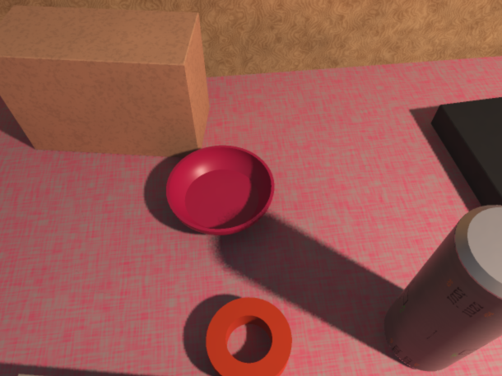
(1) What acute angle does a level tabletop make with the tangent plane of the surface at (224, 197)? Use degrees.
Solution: 0
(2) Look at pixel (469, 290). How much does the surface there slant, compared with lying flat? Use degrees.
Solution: 90
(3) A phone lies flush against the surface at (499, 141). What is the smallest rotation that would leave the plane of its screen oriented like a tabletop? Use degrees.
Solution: 0
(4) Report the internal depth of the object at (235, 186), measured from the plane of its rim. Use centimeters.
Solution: 1.9
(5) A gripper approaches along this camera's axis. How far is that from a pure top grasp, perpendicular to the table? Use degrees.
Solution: 37
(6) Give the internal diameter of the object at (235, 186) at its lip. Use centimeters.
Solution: 8.7
